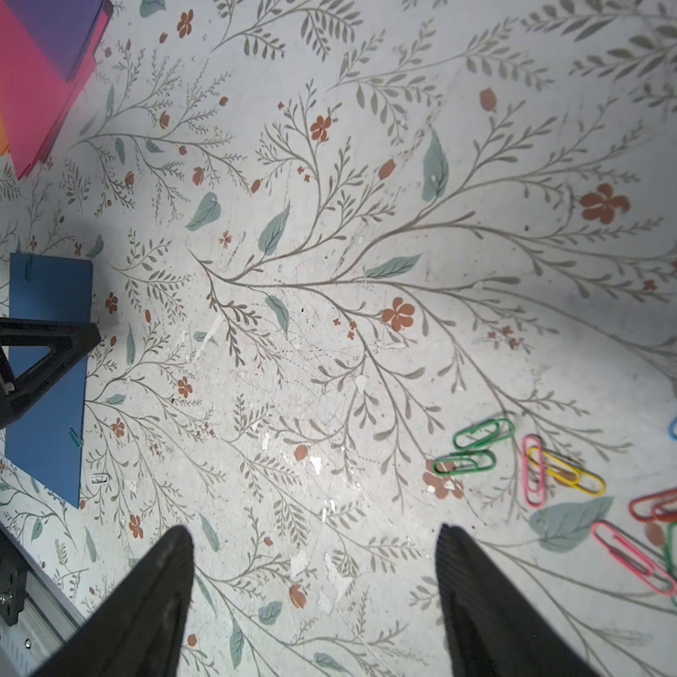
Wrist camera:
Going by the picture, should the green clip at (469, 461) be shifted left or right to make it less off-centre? Left.
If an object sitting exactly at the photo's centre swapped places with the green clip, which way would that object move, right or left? Right.
